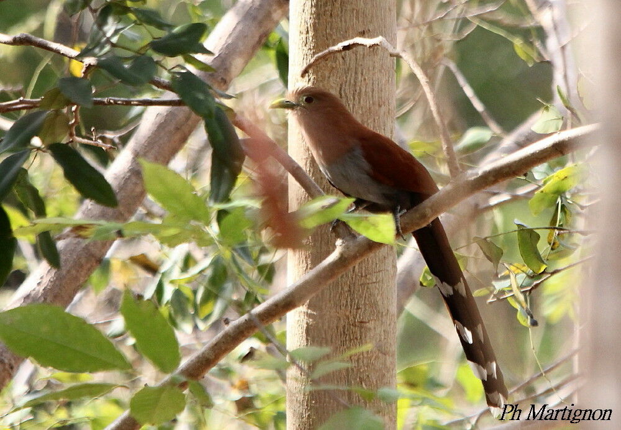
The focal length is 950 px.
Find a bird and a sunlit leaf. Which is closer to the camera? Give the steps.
Bird: at (394, 195), depth ≈ 127.1 cm
Sunlit leaf: at (70, 394), depth ≈ 77.3 cm
Depths: 77.3 < 127.1
Closer: sunlit leaf
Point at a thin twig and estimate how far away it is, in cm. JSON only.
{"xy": [418, 74], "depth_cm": 95.8}
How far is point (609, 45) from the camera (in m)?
0.569
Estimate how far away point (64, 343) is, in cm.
74.6
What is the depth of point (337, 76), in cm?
118.4
